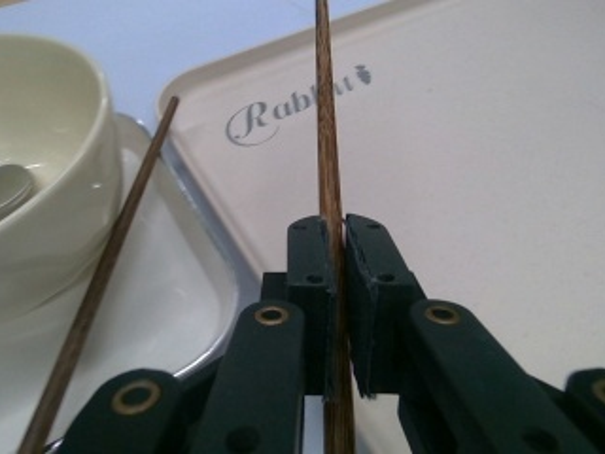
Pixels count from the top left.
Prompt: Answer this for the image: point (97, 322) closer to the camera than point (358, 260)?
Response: nope

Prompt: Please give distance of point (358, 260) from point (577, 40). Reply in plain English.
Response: The distance is about 11.3 inches.

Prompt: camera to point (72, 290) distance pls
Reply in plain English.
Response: Close to 6.5 inches.

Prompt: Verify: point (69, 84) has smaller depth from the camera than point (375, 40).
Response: yep

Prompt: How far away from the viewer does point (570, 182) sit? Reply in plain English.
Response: Looks like 8.0 inches.

